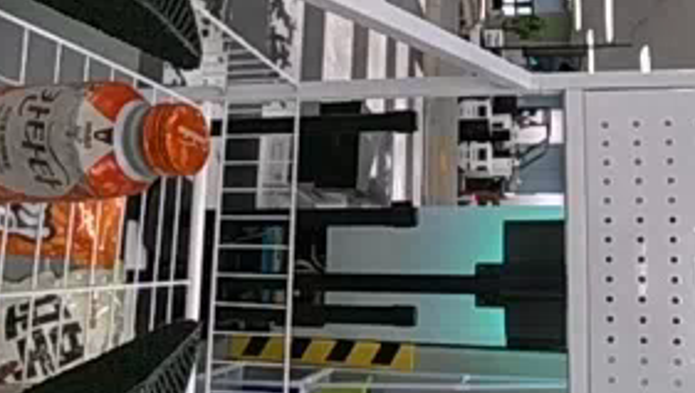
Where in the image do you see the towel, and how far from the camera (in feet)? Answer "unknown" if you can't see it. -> unknown
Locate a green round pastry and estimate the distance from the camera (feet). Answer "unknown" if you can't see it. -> unknown
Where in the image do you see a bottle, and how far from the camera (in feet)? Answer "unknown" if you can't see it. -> x=72, y=144, 1 foot
